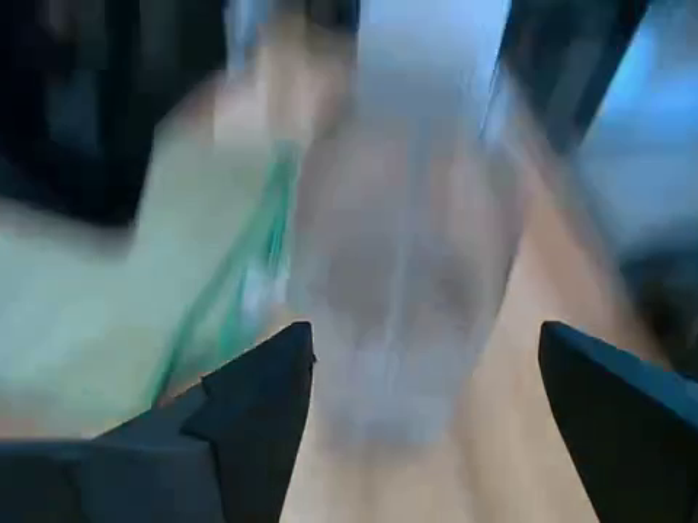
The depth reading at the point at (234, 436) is 65 millimeters.
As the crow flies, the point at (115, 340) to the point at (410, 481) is 190 millimeters.
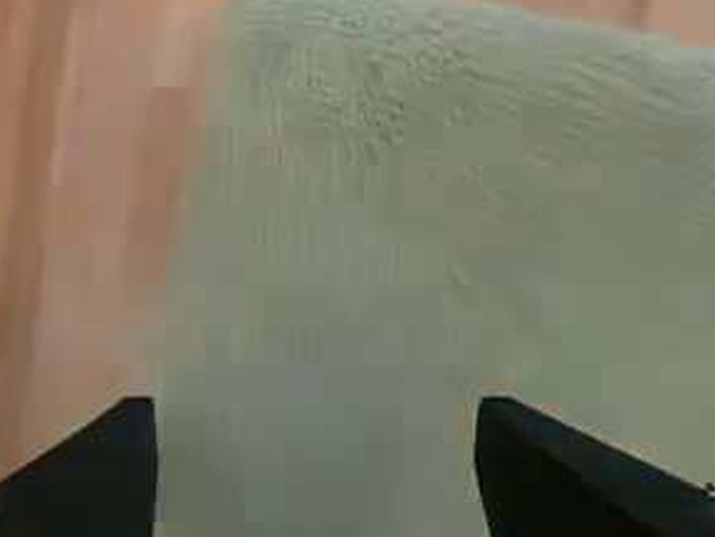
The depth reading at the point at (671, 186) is 154 millimeters.
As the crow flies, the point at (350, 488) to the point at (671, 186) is 80 millimeters.
